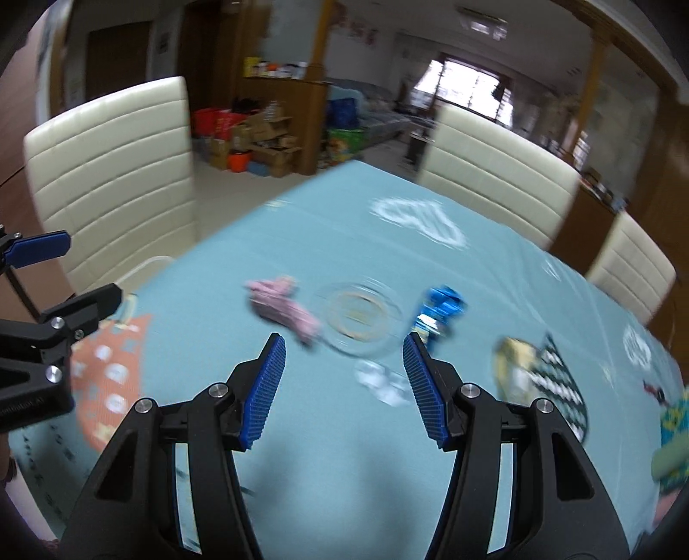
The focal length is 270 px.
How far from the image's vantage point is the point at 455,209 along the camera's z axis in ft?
1.602

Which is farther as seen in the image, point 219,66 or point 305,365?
point 219,66

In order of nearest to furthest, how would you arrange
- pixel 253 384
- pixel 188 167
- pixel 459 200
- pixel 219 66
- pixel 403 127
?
pixel 253 384, pixel 188 167, pixel 459 200, pixel 219 66, pixel 403 127

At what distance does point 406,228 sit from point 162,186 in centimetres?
53.1

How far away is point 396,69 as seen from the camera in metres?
4.257

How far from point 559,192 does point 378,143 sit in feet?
11.065

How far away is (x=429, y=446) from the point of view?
0.557ft

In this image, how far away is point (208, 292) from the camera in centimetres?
24.0

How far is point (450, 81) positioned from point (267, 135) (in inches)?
176.15

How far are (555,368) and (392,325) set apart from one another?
8.99 inches

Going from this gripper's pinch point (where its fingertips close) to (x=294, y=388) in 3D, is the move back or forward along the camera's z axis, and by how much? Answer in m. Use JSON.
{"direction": "forward", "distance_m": 0.061}

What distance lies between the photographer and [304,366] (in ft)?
0.678

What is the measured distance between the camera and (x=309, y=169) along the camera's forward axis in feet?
7.366

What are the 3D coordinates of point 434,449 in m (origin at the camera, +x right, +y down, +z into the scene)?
(0.071, 0.136, 0.168)

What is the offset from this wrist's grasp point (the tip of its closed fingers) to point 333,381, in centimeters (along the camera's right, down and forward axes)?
(-1.0, 4.8, 7.2)

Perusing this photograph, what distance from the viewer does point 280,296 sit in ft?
0.777

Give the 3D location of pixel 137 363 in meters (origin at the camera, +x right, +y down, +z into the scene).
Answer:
(-0.176, 0.075, 0.167)

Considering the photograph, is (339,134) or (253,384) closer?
(253,384)

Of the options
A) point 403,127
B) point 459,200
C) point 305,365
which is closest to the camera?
point 305,365

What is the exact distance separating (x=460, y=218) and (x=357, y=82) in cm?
437.6

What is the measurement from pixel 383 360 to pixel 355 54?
4.624 meters

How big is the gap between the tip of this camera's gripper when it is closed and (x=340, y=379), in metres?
0.088

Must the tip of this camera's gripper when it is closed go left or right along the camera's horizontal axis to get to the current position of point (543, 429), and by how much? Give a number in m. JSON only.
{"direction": "right", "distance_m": 0.057}

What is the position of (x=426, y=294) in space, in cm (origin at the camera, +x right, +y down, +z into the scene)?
(9.5, 2.1, 29.5)

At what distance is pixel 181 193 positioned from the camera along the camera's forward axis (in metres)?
0.528

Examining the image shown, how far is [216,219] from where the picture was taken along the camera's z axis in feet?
5.183
